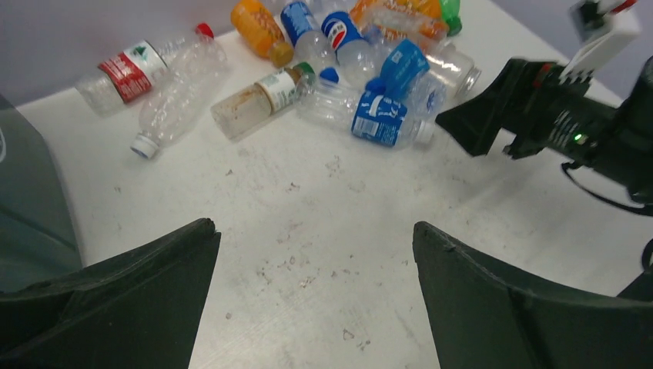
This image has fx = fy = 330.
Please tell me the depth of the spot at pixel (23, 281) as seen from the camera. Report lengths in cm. 32
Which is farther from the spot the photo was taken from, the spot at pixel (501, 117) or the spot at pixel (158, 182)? spot at pixel (158, 182)
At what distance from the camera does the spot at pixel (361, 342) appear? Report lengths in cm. 39
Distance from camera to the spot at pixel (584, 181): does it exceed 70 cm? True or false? false
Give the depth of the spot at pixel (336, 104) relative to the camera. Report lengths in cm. 53
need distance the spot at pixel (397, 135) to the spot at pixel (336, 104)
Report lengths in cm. 11
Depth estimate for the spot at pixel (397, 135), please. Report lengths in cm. 49
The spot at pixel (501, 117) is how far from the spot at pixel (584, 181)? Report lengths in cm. 29
